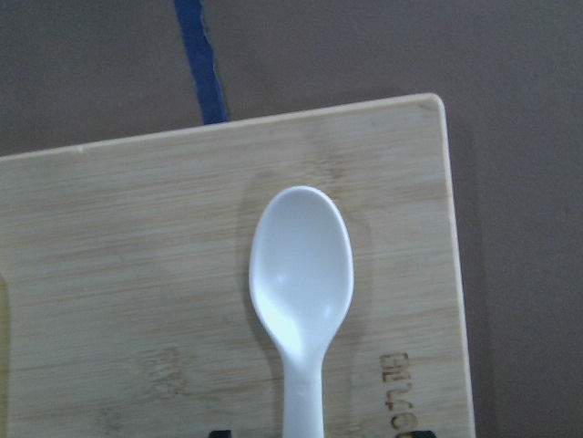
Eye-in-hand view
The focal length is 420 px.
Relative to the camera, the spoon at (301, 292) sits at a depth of 0.14 m.
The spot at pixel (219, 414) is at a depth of 0.15 m.
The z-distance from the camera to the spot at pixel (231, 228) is 0.14 m.
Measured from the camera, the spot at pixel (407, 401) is 0.15 m away.
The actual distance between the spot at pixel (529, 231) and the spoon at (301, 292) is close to 0.09 m.
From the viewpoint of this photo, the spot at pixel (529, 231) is 0.16 m away.
